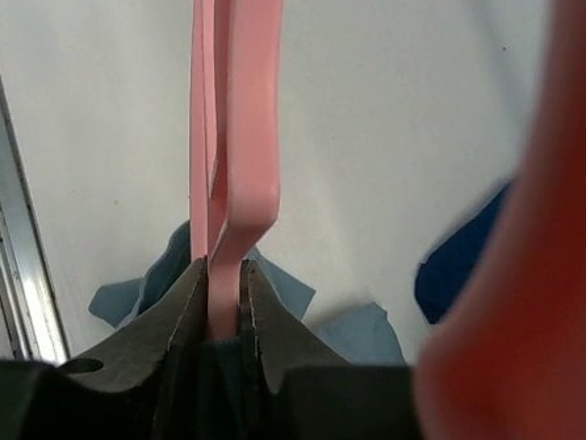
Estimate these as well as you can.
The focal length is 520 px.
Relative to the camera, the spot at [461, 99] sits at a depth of 58 cm.
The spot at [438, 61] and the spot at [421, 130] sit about 9 cm from each other.
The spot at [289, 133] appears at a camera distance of 51 cm.
